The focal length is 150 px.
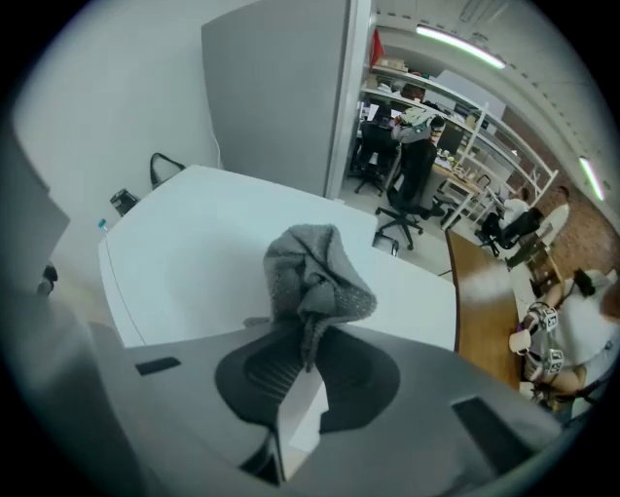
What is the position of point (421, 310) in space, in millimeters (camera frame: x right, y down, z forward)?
(368, 205, 394)

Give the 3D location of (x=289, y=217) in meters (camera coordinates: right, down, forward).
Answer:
(-0.028, -0.042, 0.198)

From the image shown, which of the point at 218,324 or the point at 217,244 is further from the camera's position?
the point at 217,244

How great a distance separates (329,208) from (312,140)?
36.7cm

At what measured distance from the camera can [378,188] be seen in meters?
2.041

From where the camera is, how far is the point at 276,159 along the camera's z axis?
0.509 meters

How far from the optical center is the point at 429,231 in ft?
5.714

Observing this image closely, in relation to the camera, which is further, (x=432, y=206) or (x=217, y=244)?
(x=432, y=206)

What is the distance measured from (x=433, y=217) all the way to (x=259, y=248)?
2708 millimetres

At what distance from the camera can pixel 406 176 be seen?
3.842 feet

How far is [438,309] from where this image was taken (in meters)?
0.389

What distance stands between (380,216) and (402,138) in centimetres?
103.4

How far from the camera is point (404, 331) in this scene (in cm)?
36.6

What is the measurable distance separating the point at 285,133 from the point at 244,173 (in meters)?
0.285

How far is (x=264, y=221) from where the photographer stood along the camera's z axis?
19.5cm

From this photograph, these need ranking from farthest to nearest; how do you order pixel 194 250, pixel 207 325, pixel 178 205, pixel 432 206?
pixel 432 206 > pixel 178 205 > pixel 194 250 > pixel 207 325

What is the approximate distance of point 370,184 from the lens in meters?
2.132
